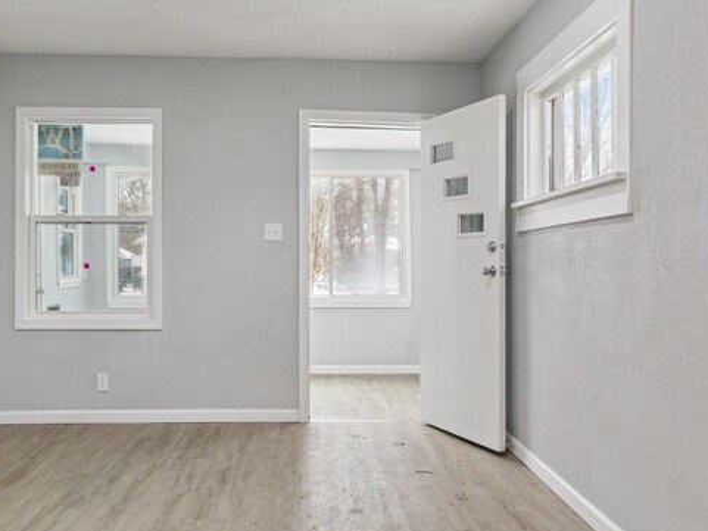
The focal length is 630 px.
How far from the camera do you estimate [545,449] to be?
3.02 meters

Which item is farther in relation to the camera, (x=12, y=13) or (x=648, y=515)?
(x=12, y=13)

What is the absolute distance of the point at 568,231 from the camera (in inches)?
109

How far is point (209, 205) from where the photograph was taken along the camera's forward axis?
169 inches

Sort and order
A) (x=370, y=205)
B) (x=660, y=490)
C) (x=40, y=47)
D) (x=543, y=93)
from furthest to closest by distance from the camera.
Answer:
(x=370, y=205) → (x=40, y=47) → (x=543, y=93) → (x=660, y=490)

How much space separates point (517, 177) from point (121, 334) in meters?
2.75

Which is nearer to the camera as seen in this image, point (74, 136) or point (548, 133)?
point (548, 133)

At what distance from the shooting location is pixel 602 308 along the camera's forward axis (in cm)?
243

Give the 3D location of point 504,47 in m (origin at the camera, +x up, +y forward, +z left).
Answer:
(1.34, 3.84, -0.92)

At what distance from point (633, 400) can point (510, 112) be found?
2049mm

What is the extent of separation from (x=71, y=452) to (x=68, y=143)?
80.6 inches

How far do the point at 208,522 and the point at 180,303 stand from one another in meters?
1.96

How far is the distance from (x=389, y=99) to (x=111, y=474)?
286 centimetres

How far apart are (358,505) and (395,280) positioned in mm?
3948

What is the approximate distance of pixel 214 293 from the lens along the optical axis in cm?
428

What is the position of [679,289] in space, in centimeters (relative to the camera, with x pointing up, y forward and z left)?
(-7, 190, -101)

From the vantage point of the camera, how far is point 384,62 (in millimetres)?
4310

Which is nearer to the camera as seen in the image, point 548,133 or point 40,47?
point 548,133

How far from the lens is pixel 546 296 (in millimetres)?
3043

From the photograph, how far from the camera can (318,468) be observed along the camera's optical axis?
3257 mm

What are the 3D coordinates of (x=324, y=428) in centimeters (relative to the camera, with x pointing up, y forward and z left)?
(-106, 407, 19)

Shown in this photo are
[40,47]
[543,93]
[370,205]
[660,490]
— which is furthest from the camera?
[370,205]

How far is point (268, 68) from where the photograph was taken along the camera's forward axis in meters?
4.31
